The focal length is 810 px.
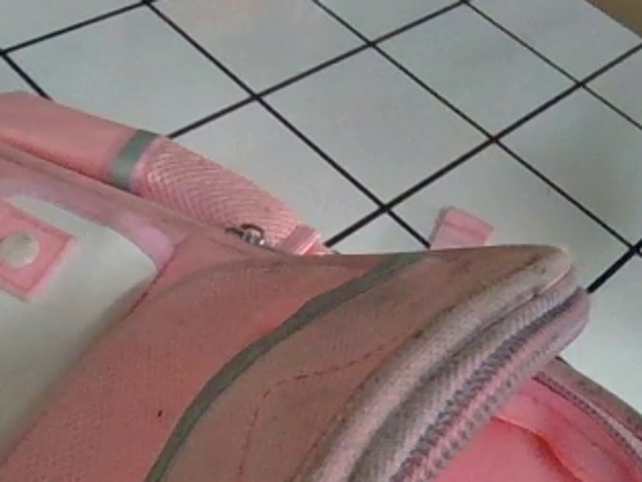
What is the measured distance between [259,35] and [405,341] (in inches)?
16.90

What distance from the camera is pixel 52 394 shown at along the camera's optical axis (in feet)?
0.716

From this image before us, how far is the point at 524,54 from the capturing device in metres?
0.558

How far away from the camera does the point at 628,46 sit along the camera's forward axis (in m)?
0.598

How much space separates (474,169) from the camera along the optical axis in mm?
468

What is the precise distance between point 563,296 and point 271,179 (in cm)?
32.2

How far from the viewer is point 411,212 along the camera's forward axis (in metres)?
0.431

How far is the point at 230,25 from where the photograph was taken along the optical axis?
1.638 ft

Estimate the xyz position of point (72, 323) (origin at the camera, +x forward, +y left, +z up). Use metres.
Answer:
(0.235, 0.074, -0.024)

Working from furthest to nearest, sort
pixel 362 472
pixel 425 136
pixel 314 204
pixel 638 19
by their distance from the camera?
pixel 638 19
pixel 425 136
pixel 314 204
pixel 362 472

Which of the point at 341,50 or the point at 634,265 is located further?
the point at 341,50

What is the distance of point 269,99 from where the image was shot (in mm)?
464

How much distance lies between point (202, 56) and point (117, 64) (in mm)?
50

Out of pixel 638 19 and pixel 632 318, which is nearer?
pixel 632 318

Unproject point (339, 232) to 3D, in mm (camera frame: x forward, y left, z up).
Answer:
(408, -8, 4)

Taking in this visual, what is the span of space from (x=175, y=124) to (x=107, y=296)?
205 millimetres

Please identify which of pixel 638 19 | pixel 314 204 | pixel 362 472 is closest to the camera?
pixel 362 472

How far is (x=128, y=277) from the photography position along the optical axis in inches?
9.67

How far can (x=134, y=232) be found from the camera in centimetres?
25.6

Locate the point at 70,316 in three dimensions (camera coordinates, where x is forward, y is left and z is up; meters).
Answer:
(0.236, 0.075, -0.023)

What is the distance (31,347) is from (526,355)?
0.171 metres

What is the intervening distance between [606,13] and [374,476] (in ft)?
2.148
